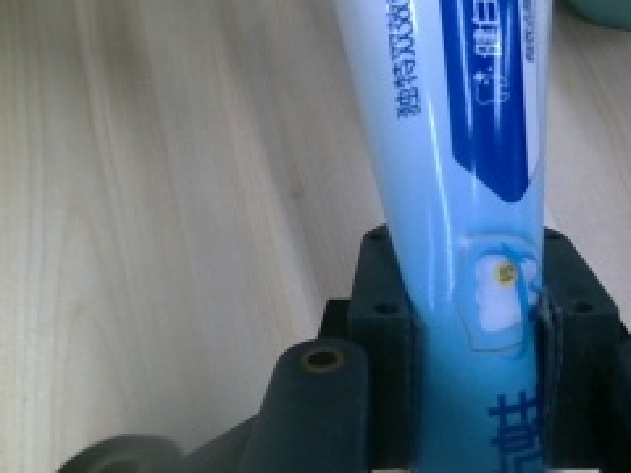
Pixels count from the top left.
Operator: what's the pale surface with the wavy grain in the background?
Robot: It's a light wood-look surface, like a tabletop.
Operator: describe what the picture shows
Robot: A black gripper holds a blue and white tube with Chinese lettering above a light wood-grain surface, with a bit of a greenish object at the top right corner.
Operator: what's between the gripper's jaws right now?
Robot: A blue and white toothpaste tube is between the jaws.
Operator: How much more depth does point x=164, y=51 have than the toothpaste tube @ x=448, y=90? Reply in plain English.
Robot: From the viewpoint, point x=164, y=51 is farther than the toothpaste tube @ x=448, y=90 by approximately 181 mm.
